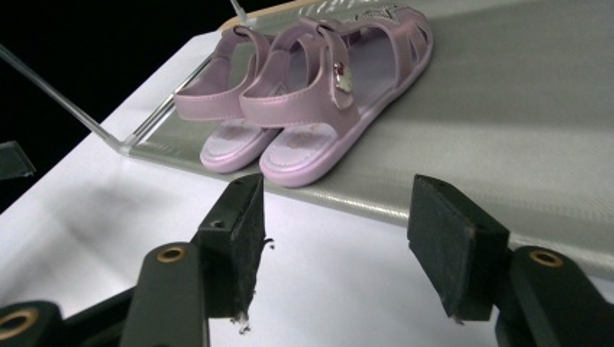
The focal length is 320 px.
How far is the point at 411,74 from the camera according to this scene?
21.4 centimetres

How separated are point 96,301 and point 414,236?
240mm

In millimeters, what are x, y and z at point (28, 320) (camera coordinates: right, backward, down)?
(-46, -51, 24)

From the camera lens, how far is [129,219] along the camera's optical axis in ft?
0.92

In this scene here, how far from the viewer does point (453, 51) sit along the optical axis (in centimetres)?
22.2

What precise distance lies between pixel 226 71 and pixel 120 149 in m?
0.20

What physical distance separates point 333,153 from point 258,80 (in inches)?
2.76

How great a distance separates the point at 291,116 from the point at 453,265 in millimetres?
110

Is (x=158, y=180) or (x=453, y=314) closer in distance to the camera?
(x=453, y=314)

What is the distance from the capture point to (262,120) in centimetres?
16.9

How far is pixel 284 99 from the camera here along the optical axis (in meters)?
0.16

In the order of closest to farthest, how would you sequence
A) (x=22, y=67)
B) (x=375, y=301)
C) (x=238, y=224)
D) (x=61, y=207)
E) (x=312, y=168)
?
(x=238, y=224) → (x=375, y=301) → (x=312, y=168) → (x=22, y=67) → (x=61, y=207)

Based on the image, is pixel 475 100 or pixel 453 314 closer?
pixel 453 314

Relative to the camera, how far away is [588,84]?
16.0cm

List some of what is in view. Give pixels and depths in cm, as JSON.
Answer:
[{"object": "sandals", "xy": [304, 93], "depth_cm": 15.9}]

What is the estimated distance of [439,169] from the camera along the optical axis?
0.17m

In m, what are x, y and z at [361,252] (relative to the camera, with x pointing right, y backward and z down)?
(0.028, -0.159, 0.040)

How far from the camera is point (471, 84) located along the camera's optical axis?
0.20 metres
